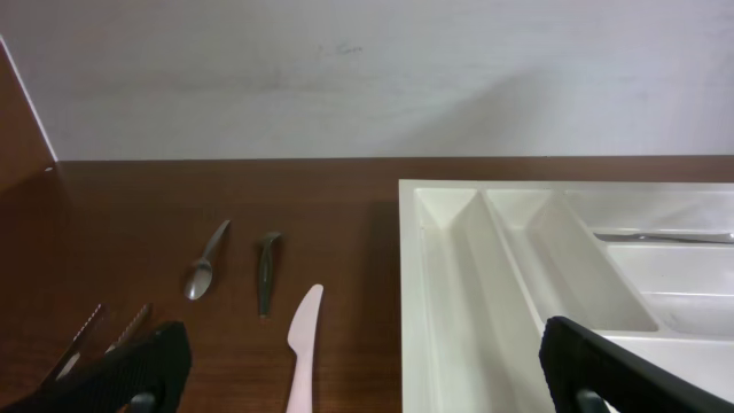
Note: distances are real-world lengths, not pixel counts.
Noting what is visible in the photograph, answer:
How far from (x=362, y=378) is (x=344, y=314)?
0.209ft

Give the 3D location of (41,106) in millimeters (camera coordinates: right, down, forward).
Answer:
(-514, -160, 580)

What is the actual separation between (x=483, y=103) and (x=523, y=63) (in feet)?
0.26

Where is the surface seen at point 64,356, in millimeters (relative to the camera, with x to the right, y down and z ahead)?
(-239, 117, 290)

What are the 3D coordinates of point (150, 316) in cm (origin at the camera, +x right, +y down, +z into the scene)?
(-19.2, 9.6, 32.5)

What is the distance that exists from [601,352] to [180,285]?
1.213ft

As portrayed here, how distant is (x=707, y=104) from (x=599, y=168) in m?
0.20

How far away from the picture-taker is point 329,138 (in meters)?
0.60

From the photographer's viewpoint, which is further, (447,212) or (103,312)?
(447,212)

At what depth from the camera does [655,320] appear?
0.25 meters

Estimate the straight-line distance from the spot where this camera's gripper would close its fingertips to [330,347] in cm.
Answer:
21.6

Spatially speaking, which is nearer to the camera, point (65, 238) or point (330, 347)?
point (330, 347)

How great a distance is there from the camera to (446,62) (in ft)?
1.79

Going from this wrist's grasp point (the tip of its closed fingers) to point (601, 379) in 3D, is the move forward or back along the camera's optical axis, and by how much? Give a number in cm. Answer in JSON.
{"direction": "back", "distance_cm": 2.3}

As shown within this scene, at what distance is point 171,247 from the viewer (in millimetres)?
412

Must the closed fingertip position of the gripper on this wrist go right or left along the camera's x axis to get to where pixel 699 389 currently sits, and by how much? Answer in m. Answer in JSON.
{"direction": "right", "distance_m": 0.055}

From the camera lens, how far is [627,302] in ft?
0.92

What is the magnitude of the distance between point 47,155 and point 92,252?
330mm

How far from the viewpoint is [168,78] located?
55.9cm

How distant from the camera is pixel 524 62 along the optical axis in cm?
54.5

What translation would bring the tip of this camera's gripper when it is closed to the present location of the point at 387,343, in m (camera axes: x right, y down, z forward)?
(0.016, 0.075, 0.202)

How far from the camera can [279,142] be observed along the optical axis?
0.61 meters

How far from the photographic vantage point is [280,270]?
1.234 ft

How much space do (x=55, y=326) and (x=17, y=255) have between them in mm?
154

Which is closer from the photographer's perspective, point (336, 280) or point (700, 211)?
point (336, 280)

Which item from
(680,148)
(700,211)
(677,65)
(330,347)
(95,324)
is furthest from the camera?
(680,148)

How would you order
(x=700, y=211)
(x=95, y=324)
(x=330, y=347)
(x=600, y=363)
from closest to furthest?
(x=600, y=363), (x=330, y=347), (x=95, y=324), (x=700, y=211)
